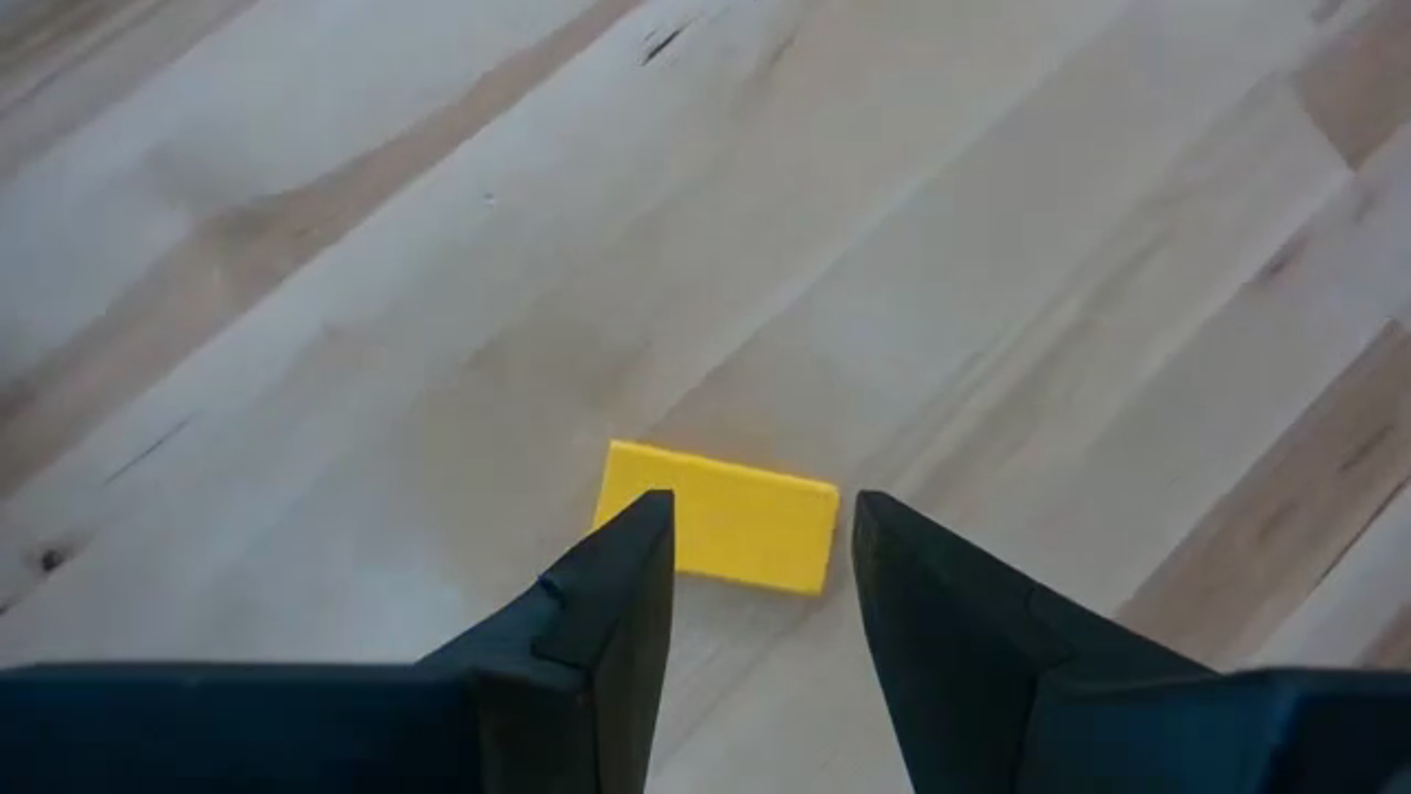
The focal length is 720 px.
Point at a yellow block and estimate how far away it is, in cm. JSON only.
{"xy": [757, 517], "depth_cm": 18.4}
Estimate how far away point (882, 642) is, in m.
0.094
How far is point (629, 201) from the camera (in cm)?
19.3
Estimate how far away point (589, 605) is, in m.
0.069
